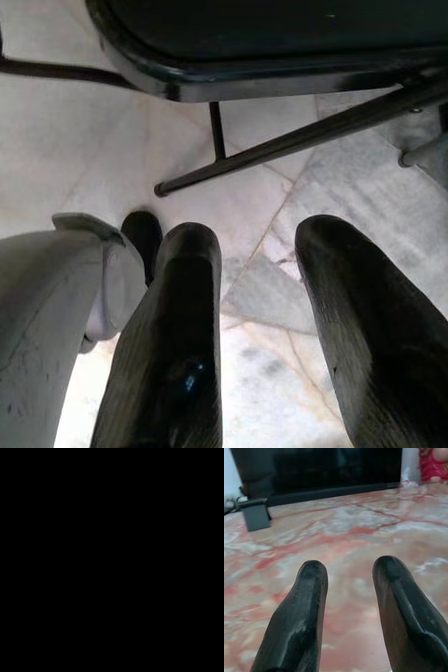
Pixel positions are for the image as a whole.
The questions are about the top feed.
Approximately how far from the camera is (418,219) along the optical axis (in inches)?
26.40

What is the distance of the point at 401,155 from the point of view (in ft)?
2.192

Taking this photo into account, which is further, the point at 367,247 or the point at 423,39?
the point at 423,39

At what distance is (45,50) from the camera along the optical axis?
23.33 inches

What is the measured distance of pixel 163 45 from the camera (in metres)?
0.208

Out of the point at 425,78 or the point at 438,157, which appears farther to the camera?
the point at 438,157

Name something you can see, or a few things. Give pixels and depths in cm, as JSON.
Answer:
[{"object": "tiled floor", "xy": [13, 158], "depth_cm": 61.4}]

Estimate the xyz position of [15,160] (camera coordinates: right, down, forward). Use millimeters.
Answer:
(-345, -106, 615)

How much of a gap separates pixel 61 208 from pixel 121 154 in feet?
0.439

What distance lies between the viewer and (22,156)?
2.019 feet

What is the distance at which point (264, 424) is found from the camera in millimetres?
650

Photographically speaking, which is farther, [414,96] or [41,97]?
[41,97]

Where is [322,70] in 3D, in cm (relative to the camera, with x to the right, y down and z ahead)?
(5.8, -9.1, 22.2)

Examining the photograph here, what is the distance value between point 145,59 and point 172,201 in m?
0.433

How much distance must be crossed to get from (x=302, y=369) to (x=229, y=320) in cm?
15.0

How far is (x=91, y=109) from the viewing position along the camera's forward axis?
62.1 centimetres

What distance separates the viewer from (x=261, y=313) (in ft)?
2.129

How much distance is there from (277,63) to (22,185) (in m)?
0.543
